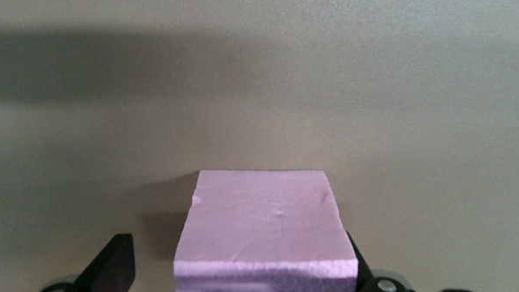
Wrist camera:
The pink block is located 6 centimeters from the end effector's fingertips.
